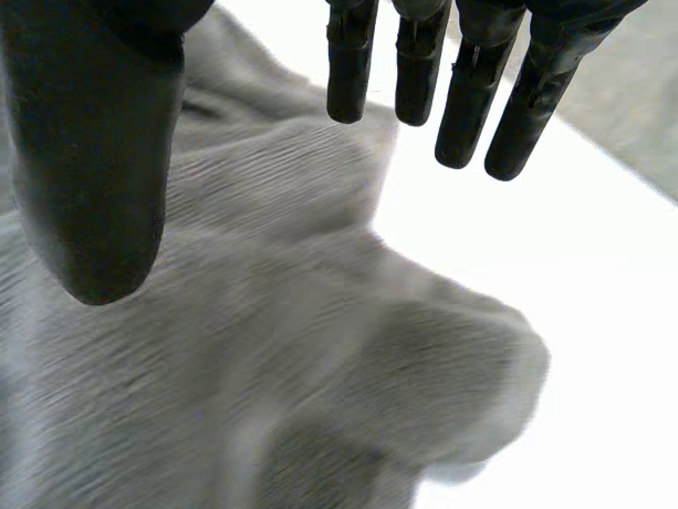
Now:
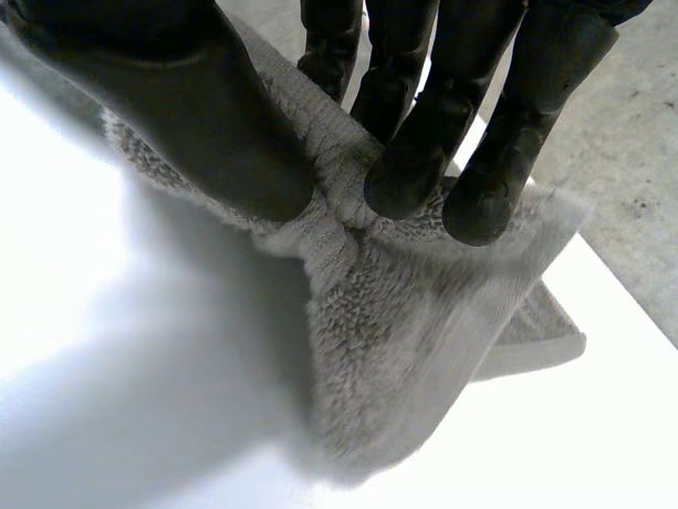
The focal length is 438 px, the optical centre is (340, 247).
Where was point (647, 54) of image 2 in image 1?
out of view
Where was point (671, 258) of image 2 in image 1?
out of view
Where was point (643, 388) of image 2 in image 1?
out of view
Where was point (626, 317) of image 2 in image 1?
out of view
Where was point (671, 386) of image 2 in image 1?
out of view
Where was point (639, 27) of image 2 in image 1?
out of view
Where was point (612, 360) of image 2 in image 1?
out of view
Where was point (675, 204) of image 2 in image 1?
out of view
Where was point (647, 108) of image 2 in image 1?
out of view
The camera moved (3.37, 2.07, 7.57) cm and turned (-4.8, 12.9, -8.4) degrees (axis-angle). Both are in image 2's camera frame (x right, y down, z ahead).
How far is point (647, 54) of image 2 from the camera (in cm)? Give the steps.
Same point in image 1: out of view, so can't triangulate
Depth by eye: about 50.8 cm
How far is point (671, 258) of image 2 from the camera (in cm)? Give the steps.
Same point in image 1: out of view, so can't triangulate
Depth by eye: about 51.6 cm
